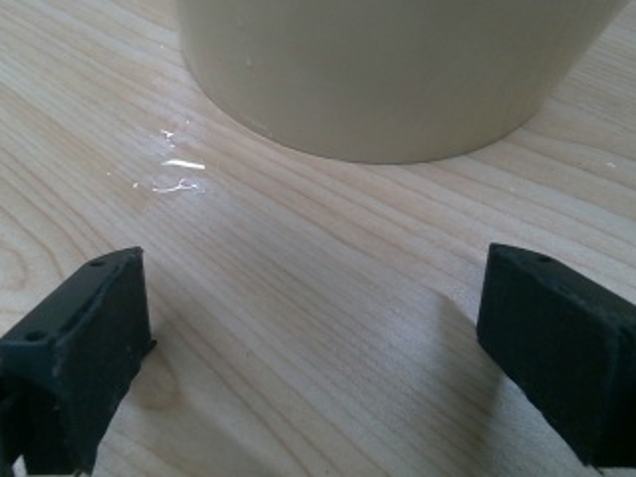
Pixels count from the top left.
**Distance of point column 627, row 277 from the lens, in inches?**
4.6 inches.

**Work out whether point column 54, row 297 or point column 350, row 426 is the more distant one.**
Point column 350, row 426.

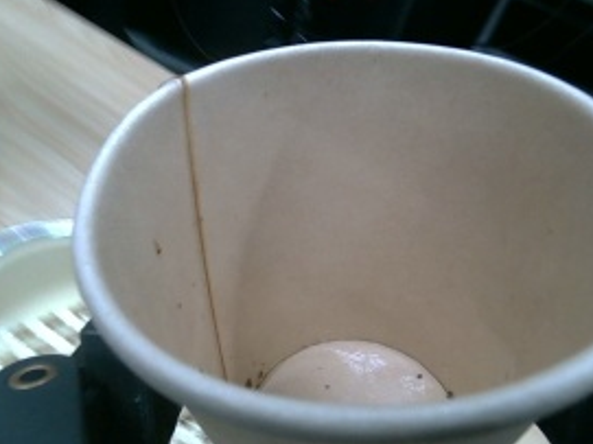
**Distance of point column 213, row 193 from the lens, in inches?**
4.0 inches.

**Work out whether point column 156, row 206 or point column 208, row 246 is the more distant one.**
Point column 208, row 246.

